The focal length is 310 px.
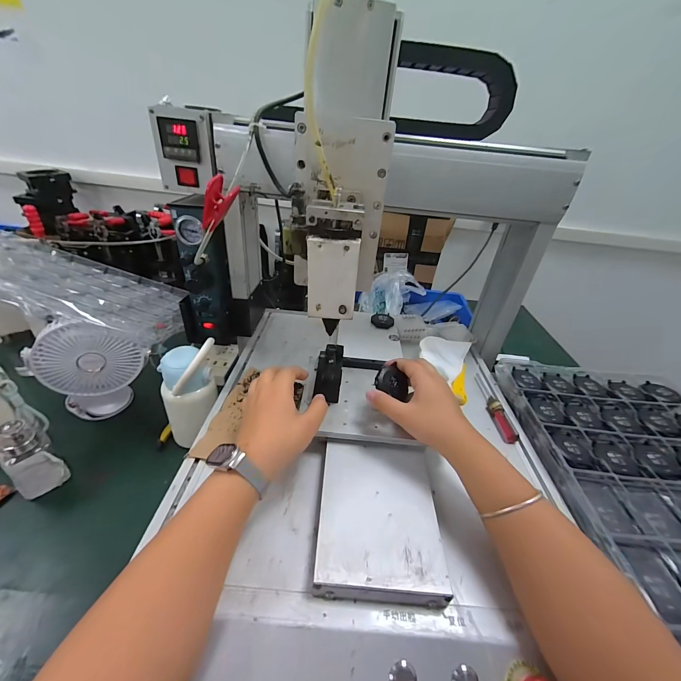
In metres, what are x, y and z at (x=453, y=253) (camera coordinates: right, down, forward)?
(0.403, -0.310, 1.087)

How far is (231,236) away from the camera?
0.49m

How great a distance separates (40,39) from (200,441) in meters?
1.47

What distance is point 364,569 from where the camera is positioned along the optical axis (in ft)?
0.88

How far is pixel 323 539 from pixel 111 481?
40.5 cm

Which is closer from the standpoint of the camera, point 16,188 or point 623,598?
point 623,598

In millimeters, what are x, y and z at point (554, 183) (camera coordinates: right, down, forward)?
(295, -217, 422)

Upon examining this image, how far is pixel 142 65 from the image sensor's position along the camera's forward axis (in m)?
1.19

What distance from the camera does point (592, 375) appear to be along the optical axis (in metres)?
0.55

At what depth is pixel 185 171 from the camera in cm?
43.3

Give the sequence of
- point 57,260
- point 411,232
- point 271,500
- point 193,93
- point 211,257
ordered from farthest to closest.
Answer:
point 193,93 > point 411,232 > point 57,260 > point 211,257 > point 271,500

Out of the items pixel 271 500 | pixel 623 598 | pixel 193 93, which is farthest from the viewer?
pixel 193 93

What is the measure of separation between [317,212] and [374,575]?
1.106ft

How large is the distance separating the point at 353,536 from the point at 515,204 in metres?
0.49

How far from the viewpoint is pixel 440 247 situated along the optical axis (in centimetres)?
91.5

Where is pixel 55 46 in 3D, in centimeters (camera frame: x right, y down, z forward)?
(-93.9, -97.1, 101.1)

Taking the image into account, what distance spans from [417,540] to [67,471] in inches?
20.67

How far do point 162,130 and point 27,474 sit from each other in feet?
1.64

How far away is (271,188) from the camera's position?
441 mm

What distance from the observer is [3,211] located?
1.10 meters

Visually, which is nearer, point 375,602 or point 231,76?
point 375,602

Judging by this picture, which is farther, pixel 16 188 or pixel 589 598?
pixel 16 188

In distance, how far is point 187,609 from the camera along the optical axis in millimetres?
227
